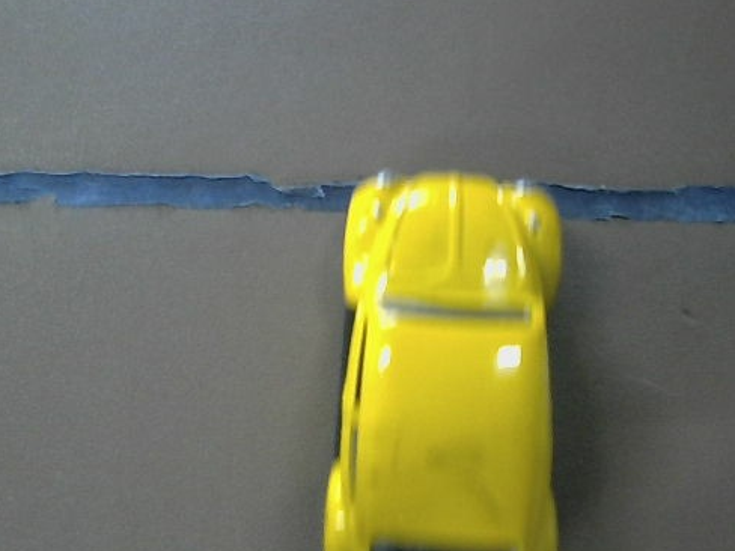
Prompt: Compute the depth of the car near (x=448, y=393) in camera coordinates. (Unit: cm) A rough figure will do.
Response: Approximately 13 cm.

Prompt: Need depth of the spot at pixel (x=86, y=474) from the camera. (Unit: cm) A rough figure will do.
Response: Approximately 16 cm.

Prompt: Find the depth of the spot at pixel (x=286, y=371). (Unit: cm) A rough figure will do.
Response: Approximately 17 cm.

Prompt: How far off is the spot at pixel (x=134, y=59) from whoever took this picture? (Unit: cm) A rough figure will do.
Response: Approximately 19 cm.

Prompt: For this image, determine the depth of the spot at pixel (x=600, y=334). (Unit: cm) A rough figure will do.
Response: Approximately 17 cm.

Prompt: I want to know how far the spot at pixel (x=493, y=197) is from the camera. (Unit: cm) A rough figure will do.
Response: Approximately 14 cm.

